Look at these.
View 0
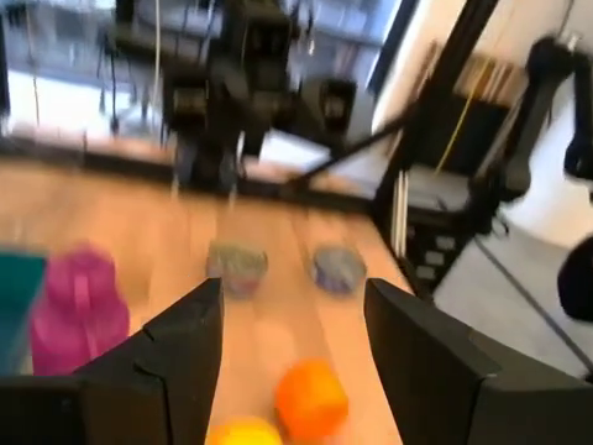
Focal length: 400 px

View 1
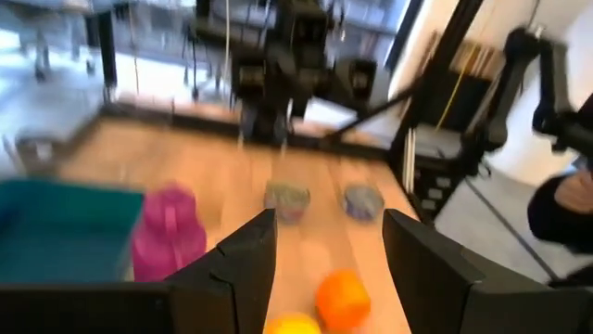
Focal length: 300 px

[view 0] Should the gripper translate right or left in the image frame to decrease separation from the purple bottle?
left
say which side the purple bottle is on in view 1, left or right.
left
